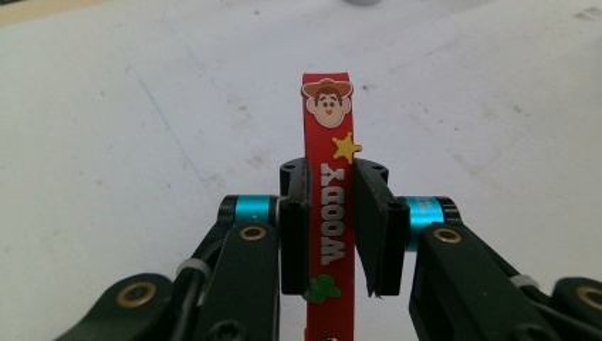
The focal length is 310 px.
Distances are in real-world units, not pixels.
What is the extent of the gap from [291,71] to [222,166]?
0.120m

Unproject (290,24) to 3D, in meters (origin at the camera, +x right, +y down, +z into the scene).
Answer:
(-0.012, -0.157, 0.330)

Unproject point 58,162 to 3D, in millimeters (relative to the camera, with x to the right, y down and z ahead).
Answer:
(-176, -6, 222)

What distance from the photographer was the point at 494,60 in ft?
1.069

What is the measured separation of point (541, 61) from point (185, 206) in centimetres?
38.8

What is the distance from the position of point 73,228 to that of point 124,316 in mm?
190

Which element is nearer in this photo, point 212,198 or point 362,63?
point 212,198

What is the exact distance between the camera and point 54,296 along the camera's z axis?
0.176 meters

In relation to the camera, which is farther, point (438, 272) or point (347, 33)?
point (347, 33)

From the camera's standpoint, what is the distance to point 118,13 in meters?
0.318

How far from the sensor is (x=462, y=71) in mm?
312

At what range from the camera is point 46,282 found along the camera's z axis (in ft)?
0.590

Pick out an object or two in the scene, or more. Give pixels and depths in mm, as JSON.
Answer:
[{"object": "red Woody strap", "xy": [330, 176], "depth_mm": 93}]

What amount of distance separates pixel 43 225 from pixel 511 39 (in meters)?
0.473

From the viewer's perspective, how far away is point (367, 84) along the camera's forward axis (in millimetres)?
290

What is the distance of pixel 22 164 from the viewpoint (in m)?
0.219

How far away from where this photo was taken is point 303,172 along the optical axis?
89mm

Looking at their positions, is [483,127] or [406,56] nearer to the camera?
[483,127]
